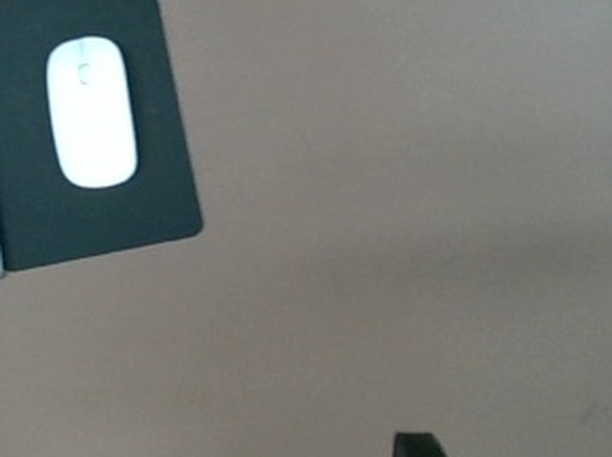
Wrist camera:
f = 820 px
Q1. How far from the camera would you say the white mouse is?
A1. 622mm

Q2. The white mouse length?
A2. 113mm

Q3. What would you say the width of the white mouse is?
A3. 60mm

